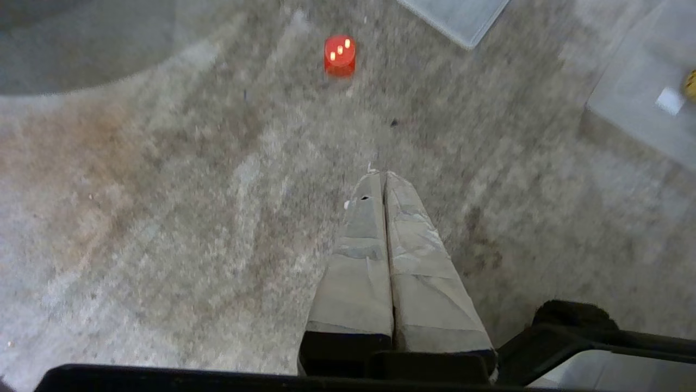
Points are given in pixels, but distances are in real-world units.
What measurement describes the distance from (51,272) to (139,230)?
164 mm

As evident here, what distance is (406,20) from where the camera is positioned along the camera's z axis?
59.2cm

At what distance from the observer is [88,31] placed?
1.948ft

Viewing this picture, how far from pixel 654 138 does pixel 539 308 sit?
34.6 centimetres

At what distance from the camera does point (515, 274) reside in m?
0.586

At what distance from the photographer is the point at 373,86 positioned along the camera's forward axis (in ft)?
1.936

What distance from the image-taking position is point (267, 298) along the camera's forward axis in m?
0.585

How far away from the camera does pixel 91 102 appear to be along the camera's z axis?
59.1cm

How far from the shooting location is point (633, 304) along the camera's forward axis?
58.5 centimetres

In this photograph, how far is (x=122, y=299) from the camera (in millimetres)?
587

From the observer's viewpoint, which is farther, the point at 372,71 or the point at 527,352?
the point at 372,71

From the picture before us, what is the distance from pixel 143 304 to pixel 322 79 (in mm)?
480

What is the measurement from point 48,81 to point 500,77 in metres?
0.762

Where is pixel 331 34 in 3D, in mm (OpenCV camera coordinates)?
(-26, -283, 592)

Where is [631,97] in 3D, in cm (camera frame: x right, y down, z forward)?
(48.0, -17.7, 58.9)

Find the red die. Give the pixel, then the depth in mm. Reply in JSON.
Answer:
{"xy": [339, 54], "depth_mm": 539}

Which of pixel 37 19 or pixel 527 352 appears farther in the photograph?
pixel 37 19
